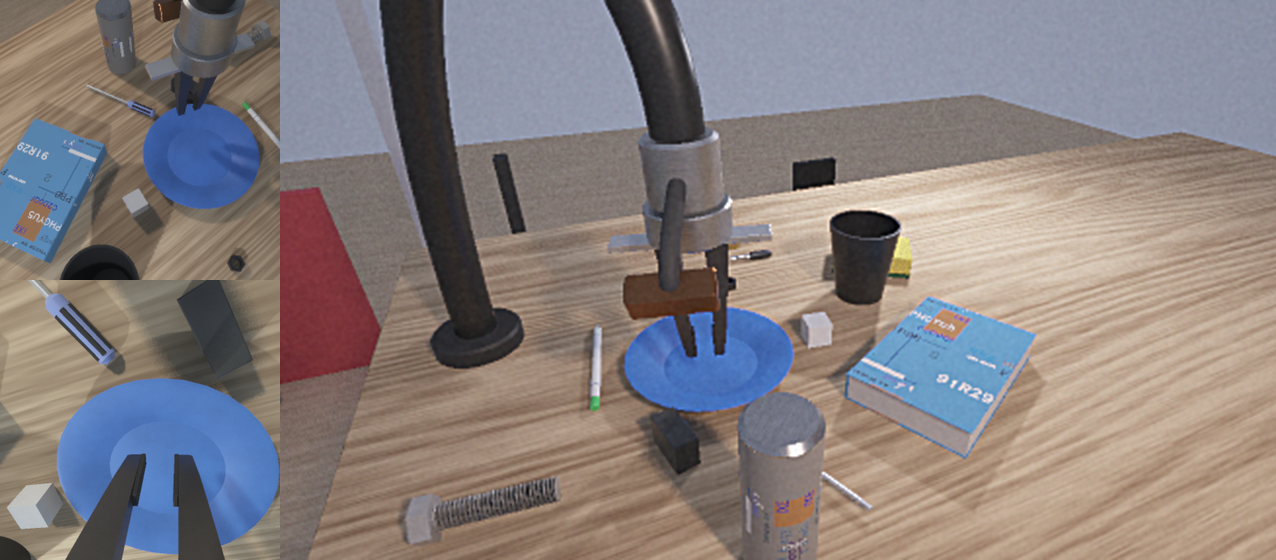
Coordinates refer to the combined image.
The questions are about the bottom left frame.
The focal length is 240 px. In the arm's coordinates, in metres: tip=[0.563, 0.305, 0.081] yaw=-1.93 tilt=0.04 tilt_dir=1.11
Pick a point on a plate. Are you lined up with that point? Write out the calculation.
Plate: pixel (161, 434)
Spot straight below the gripper: (168, 418)
Gap right in the picture ≈ -0.005 m
Gap up in the picture ≈ -0.015 m
Picture right, in the arm's axes = (cos(yaw), sin(yaw)) = (cos(-1.93), sin(-1.93)) = (-0.352, -0.936)
Picture up, in the arm's axes = (-sin(yaw), cos(yaw)) = (0.936, -0.352)
Move = gap right * picture right + gap up * picture up = -0.005 * (-0.352, -0.936) + (-0.015) * (0.936, -0.352) = (-0.012, 0.010) m
Target = tip + move = (0.563, 0.305) + (-0.012, 0.010) = (0.551, 0.315) m
Length of the move = sqrt((-0.012)^2 + 0.010^2) = 0.016 m
Lined up (within 0.02 m)? 0.016 < 0.02, so yes
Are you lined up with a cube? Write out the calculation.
Cube: pixel (36, 506)
Spot straight below the gripper: (168, 418)
Gap right in the picture ≈ -0.108 m
Gap up in the picture ≈ -0.075 m
Picture right, in the arm's axes = (cos(yaw), sin(yaw)) = (cos(-1.93), sin(-1.93)) = (-0.352, -0.936)
Picture up, in the arm's axes = (-sin(yaw), cos(yaw)) = (0.936, -0.352)
Move = gap right * picture right + gap up * picture up = -0.108 * (-0.352, -0.936) + (-0.075) * (0.936, -0.352) = (-0.032, 0.127) m
Target = tip + move = (0.563, 0.305) + (-0.032, 0.127) = (0.531, 0.432) m
Length of the move = sqrt((-0.032)^2 + 0.127^2) = 0.131 m
Lined up (within 0.02 m)? 0.131 >= 0.02, so no
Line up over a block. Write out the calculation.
Block: pixel (215, 327)
Spot straight below the gripper: (168, 418)
Gap right in the picture ≈ 0.028 m
Gap up in the picture ≈ 0.066 m
Picture right, in the arm's axes = (cos(yaw), sin(yaw)) = (cos(-1.93), sin(-1.93)) = (-0.352, -0.936)
Picture up, in the arm's axes = (-sin(yaw), cos(yaw)) = (0.936, -0.352)
Move = gap right * picture right + gap up * picture up = 0.028 * (-0.352, -0.936) + 0.066 * (0.936, -0.352) = (0.052, -0.049) m
Target = tip + move = (0.563, 0.305) + (0.052, -0.049) = (0.615, 0.256) m
Length of the move = sqrt(0.052^2 + (-0.049)^2) = 0.071 m
Lined up already (within 0.02 m)? 0.071 >= 0.02, so no
